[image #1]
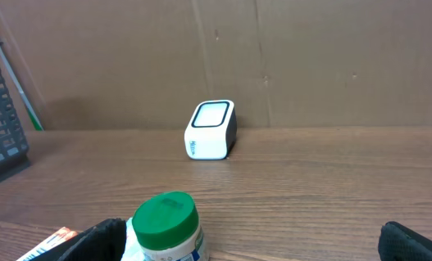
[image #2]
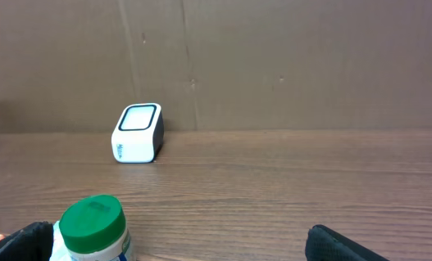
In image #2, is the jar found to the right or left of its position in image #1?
left
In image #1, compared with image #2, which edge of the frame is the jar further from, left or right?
left
